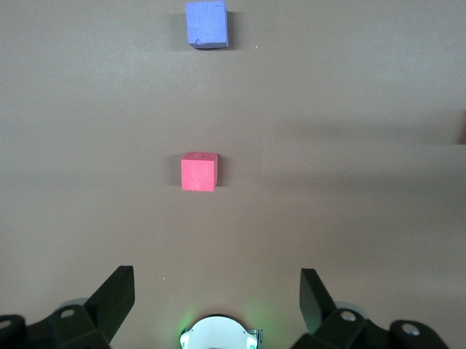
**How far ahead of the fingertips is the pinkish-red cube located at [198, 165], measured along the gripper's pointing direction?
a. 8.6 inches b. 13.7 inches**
b

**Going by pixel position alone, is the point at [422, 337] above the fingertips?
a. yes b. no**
b

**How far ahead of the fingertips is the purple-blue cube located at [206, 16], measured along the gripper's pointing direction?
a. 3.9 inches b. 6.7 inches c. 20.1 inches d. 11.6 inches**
d

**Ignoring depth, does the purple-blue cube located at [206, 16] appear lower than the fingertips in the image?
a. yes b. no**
b

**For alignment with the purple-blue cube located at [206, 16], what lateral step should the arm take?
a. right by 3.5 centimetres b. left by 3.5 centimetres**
b

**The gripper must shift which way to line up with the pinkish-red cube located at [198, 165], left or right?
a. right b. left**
b

